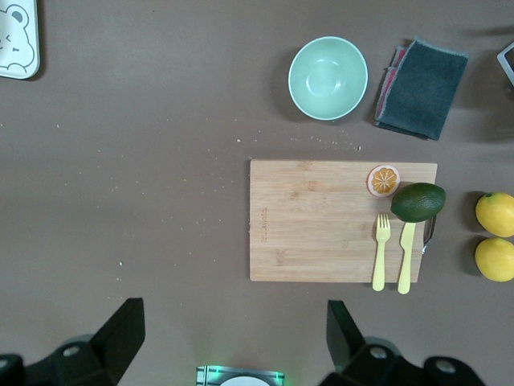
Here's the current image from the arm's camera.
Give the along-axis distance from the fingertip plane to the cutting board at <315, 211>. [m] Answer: 0.402m from the fingertips.
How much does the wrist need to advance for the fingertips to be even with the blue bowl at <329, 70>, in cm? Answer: I'd say 36.2cm.
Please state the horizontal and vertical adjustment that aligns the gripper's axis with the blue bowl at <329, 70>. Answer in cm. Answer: The gripper should go 12.8cm right and 21.9cm up.
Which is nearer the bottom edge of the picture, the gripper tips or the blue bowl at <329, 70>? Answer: The gripper tips are nearer the bottom of the picture than the blue bowl at <329, 70>.
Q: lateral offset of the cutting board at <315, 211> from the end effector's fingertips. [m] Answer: Close to 0.117m right.
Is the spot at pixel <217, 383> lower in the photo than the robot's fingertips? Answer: Yes.
